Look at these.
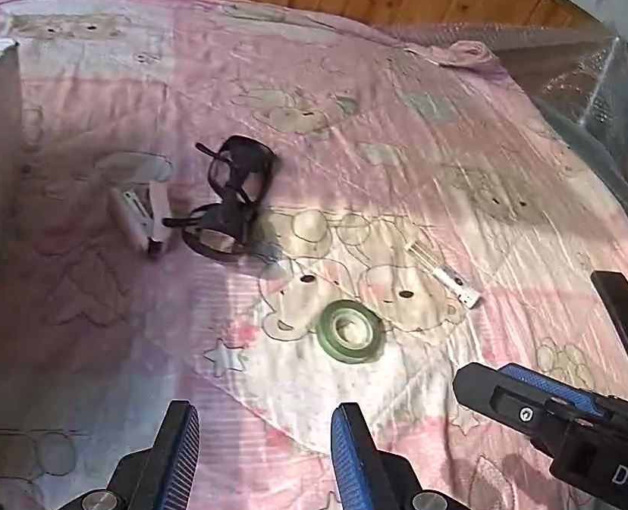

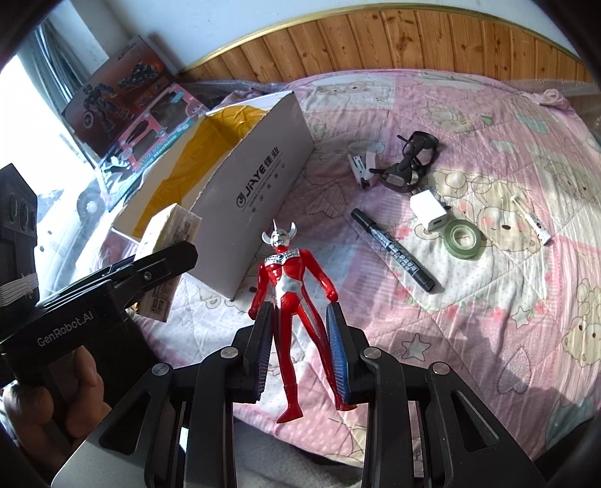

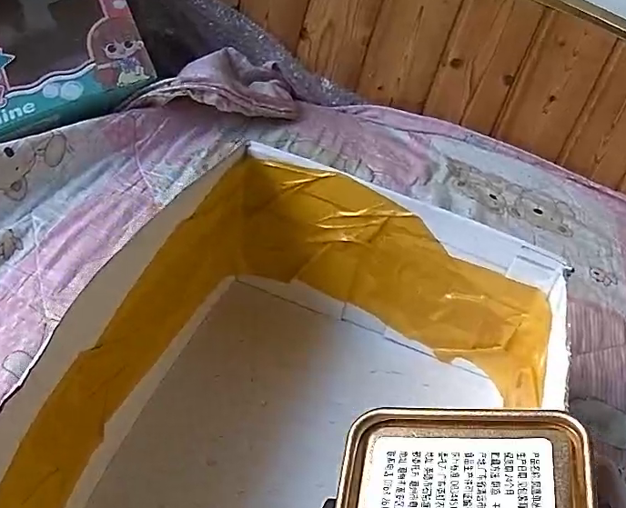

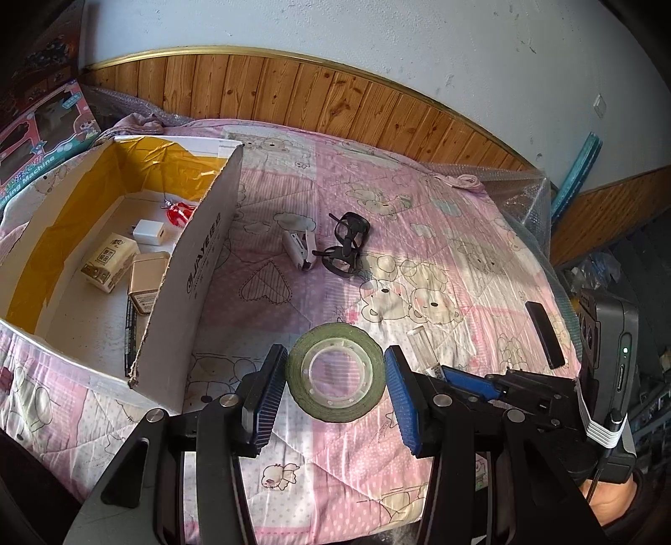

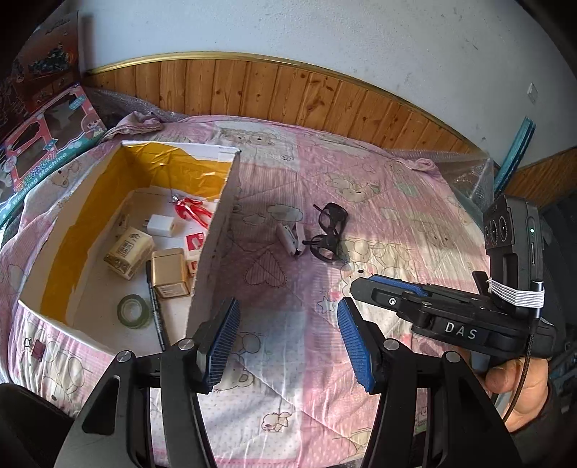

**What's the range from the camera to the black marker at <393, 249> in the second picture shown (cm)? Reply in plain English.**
The z-distance from the camera to the black marker at <393, 249> in the second picture shown is 23.8cm.

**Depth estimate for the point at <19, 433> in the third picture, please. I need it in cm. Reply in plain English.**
From the lens, the point at <19, 433> in the third picture is about 21.4cm away.

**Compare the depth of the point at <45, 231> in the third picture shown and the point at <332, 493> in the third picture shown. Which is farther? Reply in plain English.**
Between the point at <45, 231> in the third picture shown and the point at <332, 493> in the third picture shown, the greater distance from the camera belongs to the point at <45, 231> in the third picture shown.

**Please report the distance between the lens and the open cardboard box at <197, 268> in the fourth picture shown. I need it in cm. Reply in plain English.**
The open cardboard box at <197, 268> in the fourth picture shown appears at a camera distance of 21.7cm.

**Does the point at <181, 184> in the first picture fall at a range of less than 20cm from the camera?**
nope

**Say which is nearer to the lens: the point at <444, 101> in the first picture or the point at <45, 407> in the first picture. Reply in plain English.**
For the point at <444, 101> in the first picture versus the point at <45, 407> in the first picture, closer to the camera is the point at <45, 407> in the first picture.

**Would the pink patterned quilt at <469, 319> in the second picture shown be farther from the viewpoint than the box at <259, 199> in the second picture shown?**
nope

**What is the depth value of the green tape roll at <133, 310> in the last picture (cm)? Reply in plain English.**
The distance between the lens and the green tape roll at <133, 310> in the last picture is 24.2cm.

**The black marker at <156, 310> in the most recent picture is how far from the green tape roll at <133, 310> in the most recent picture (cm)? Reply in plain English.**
distance from the green tape roll at <133, 310> in the most recent picture to the black marker at <156, 310> in the most recent picture is roughly 4.0cm

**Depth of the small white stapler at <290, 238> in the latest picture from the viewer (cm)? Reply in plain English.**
Seen from the camera, the small white stapler at <290, 238> in the latest picture lies at a depth of 36.1cm.

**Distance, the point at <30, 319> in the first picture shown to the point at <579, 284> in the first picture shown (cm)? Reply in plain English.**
Going straight from the point at <30, 319> in the first picture shown to the point at <579, 284> in the first picture shown covers 55.9cm.

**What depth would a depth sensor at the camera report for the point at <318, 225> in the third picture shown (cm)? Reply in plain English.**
The camera sees the point at <318, 225> in the third picture shown at a depth of 37.4cm.

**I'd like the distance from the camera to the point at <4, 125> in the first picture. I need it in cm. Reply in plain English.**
From the look of it, the point at <4, 125> in the first picture is 25.8cm from the camera.

